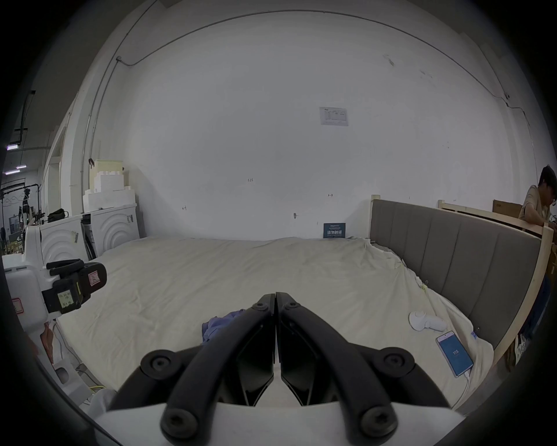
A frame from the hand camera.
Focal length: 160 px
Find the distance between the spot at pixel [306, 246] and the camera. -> Approx. 41 inches.
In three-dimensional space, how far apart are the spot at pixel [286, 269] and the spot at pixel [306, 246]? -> Approx. 14 inches.
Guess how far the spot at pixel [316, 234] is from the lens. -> Approx. 50 inches.
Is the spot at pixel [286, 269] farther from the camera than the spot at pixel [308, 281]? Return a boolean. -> True
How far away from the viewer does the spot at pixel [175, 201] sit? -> Approx. 52 inches.
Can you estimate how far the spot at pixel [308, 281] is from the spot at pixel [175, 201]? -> Approx. 53 inches.
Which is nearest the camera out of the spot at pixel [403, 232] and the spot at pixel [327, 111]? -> The spot at pixel [403, 232].
